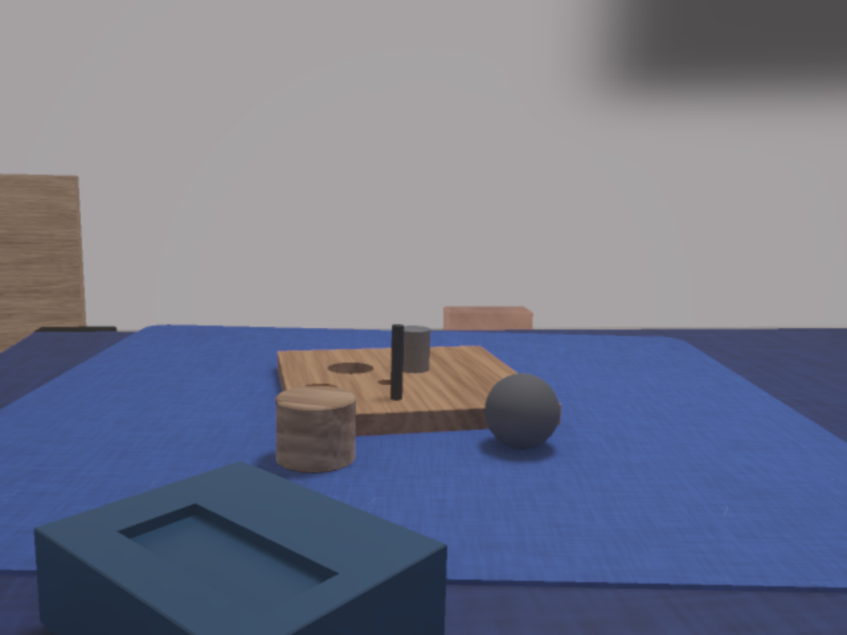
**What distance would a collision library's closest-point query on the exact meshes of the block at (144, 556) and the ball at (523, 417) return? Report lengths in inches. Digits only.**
6

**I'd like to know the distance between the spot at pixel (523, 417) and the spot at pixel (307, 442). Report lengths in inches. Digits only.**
4

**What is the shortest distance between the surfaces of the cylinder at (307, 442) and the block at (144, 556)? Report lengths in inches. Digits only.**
3

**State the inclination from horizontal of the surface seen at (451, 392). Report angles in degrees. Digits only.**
0

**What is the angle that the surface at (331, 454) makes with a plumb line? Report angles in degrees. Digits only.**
0

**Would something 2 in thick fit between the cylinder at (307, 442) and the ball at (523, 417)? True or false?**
True

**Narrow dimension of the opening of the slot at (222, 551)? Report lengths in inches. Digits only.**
1

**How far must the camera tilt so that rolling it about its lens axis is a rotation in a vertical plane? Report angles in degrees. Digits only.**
11

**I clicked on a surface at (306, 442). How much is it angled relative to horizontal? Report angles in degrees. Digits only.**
90

